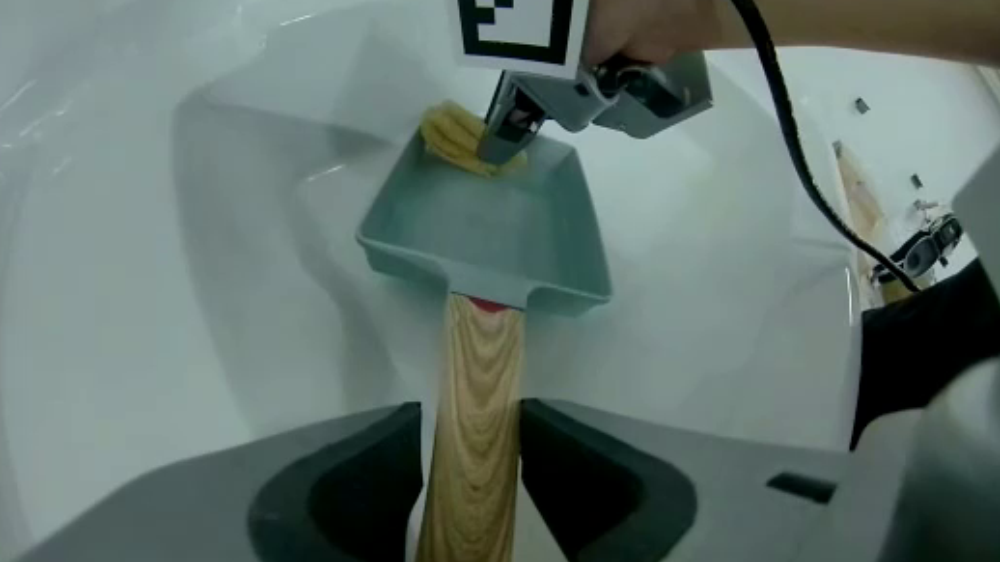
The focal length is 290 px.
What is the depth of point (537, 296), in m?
0.174
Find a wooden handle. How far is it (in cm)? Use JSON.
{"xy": [479, 437], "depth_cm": 9.0}
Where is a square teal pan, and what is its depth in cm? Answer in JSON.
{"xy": [491, 228], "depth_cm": 24.0}
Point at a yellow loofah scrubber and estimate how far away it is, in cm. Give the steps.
Pixel: (462, 138)
Edge pixels: (459, 167), (481, 122)
Apparent span = sqrt((481 - 459)^2 + (167 - 122)^2) = 50 px
Actual span: about 4.7 cm
Distance = focal length * actual span / apparent span = 290 * 4.7 / 50 = 27.3 cm
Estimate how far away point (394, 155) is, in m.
0.278
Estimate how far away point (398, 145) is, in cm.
28.4
